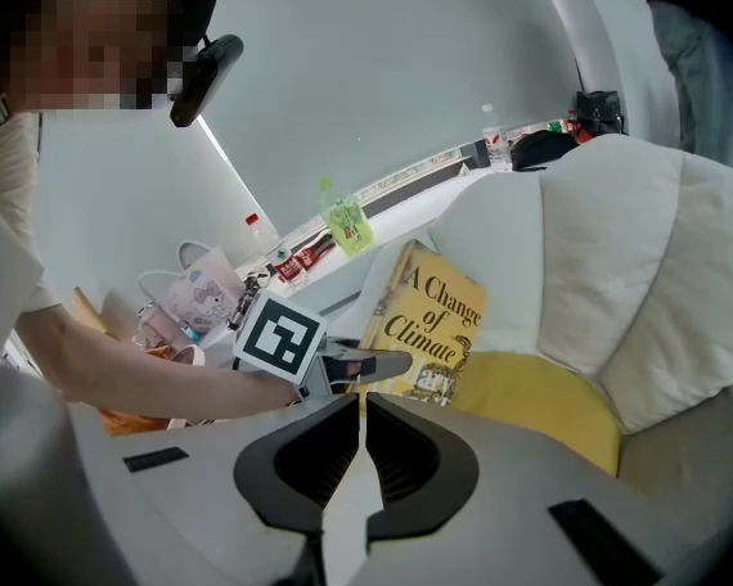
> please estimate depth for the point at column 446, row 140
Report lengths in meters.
0.52 m
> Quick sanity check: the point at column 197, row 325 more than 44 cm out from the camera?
yes
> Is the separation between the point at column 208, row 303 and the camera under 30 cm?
no
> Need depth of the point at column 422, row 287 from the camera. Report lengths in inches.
10 in
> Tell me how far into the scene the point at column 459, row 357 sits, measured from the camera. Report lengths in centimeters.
27 cm
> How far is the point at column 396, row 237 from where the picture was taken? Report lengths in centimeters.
48 cm
